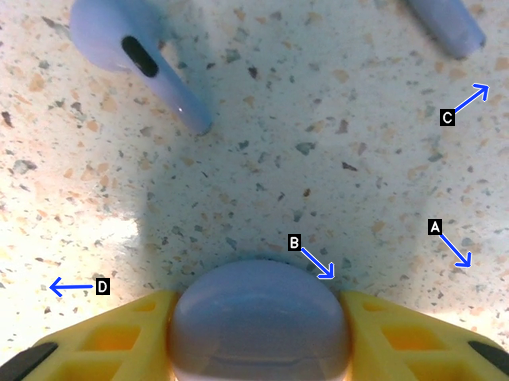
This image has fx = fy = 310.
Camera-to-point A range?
87mm.
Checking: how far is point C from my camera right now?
About 69mm.
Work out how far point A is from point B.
Somewhere around 38mm.
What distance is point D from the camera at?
Maybe 93mm.
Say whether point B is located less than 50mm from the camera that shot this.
no
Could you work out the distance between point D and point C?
Around 127mm.
